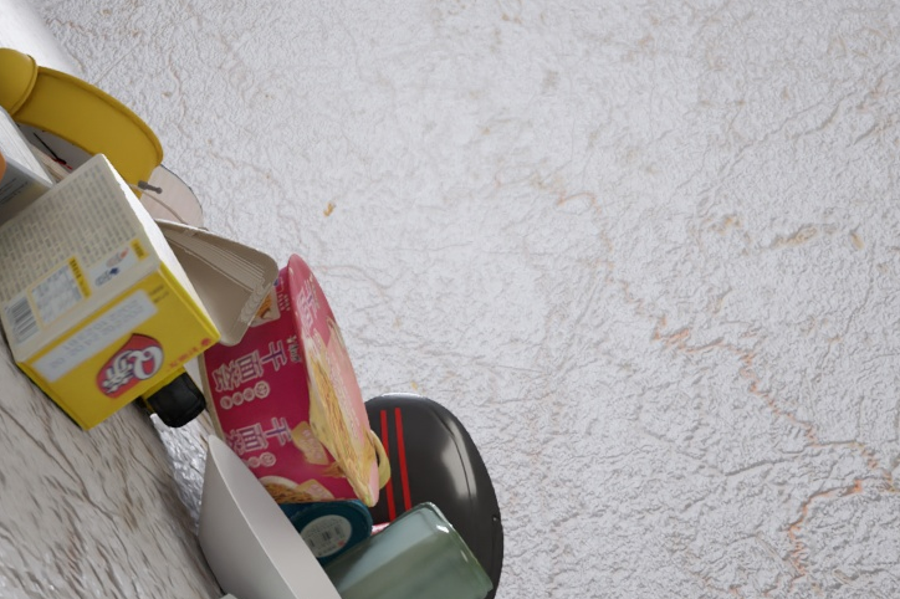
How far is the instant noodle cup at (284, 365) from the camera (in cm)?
77.7
